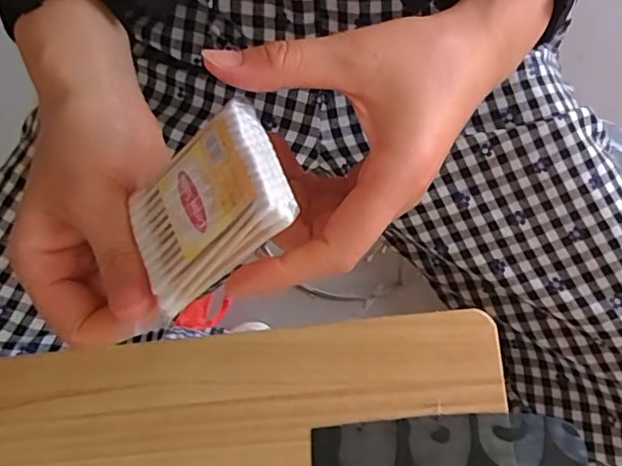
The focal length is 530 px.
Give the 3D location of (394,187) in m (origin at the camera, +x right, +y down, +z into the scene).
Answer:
(0.033, -0.017, 0.199)

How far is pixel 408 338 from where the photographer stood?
36.2 cm

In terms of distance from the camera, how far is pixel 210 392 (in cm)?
37.6

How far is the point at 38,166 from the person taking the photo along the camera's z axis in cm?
24.9

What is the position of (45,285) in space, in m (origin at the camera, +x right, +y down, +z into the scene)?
(-0.109, 0.021, 0.245)

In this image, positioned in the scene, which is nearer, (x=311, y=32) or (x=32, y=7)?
(x=32, y=7)

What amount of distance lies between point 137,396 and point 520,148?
12.44 inches

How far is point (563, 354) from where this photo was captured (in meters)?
0.389

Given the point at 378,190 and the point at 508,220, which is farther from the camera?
the point at 508,220

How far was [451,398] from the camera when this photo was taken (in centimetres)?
35.0

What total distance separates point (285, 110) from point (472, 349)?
213mm

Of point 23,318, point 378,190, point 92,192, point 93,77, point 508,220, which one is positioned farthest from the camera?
point 23,318

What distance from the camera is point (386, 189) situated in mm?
198

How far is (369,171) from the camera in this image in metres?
0.201

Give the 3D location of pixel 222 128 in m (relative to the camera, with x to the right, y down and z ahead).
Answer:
(-0.032, -0.040, 0.208)

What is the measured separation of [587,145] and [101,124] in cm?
31.8

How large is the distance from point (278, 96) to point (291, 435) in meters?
0.230

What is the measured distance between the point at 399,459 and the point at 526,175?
0.702 feet

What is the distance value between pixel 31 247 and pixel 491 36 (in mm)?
218

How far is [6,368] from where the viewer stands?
408mm

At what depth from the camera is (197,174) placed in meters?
0.215

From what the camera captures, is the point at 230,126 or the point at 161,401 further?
the point at 161,401

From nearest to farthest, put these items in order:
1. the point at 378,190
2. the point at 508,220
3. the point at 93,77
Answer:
the point at 378,190 < the point at 93,77 < the point at 508,220
